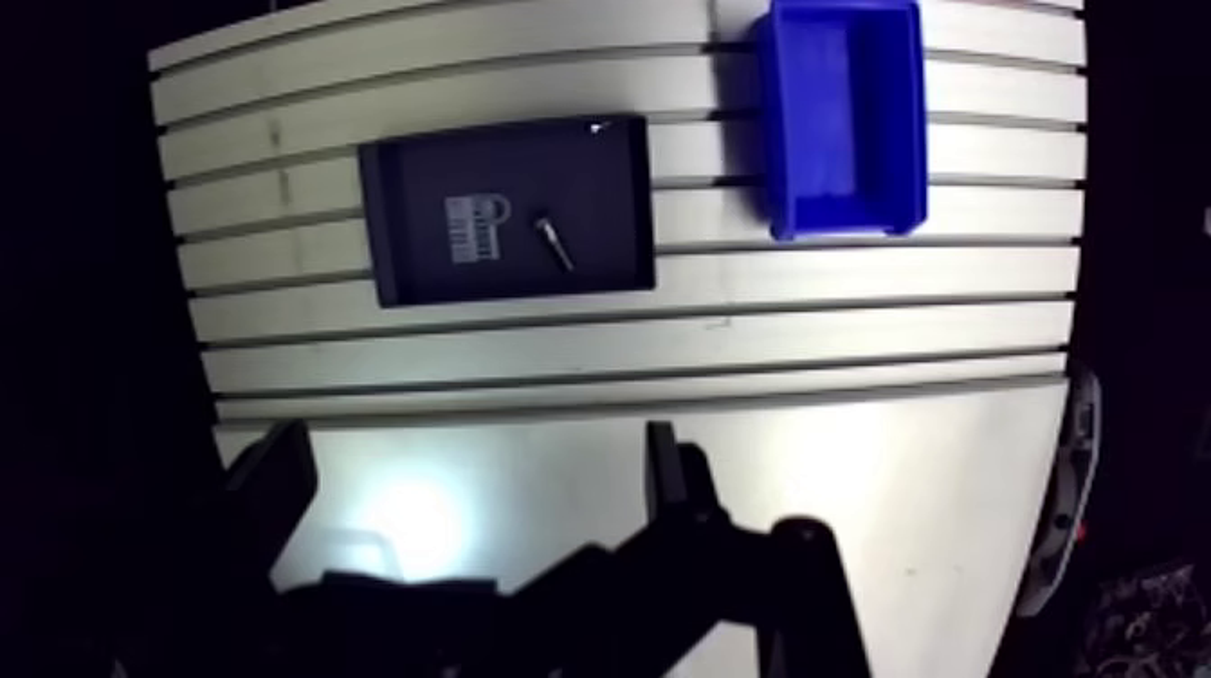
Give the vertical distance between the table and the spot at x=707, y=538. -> 413 millimeters
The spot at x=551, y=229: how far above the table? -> 18 millimeters
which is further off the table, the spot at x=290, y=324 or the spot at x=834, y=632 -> the spot at x=834, y=632
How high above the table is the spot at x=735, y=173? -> 0 millimeters
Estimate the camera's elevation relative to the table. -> 512 millimeters
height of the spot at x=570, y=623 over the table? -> 440 millimeters
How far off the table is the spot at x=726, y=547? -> 410 millimeters
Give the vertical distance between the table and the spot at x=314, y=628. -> 441 millimeters
